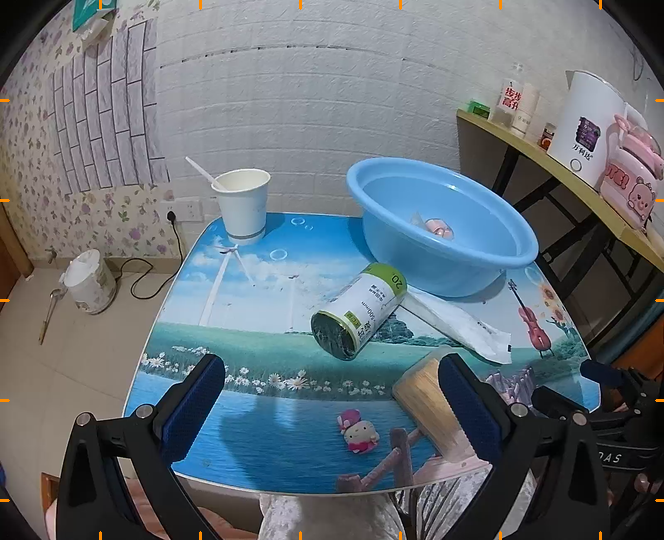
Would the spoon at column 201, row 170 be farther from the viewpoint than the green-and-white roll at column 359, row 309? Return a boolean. True
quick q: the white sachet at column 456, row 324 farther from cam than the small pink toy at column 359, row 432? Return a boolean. True
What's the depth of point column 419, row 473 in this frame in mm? 147 millimetres
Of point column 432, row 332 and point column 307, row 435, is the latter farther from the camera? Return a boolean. False
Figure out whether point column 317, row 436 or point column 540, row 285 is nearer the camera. Point column 317, row 436
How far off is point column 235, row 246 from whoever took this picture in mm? 316 millimetres
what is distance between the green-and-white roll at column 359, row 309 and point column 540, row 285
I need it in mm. 366 millimetres
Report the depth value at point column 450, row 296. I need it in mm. 272 millimetres
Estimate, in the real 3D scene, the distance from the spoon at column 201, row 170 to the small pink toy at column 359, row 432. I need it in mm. 310 millimetres
